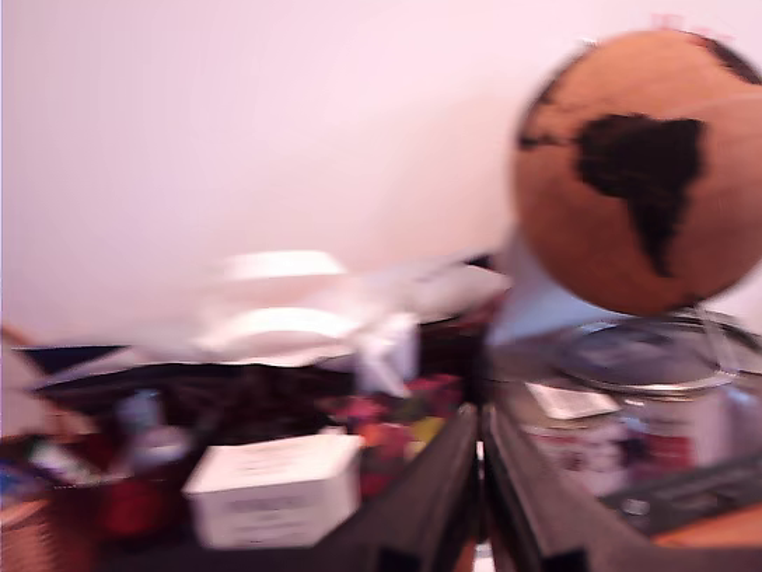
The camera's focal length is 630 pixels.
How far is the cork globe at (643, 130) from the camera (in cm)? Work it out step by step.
Real size ≈ 22.2 cm
Edge pixels: (620, 37), (687, 304)
Size in pixels = √((687 − 620)² + (304 − 37)²) = 275 px
Distance from the camera = focal length × real size / size in pixels = 630 × 22.2 / 275 = 50.9 cm
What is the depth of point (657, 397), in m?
0.55
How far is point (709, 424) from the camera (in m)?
0.55
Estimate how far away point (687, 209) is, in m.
0.48
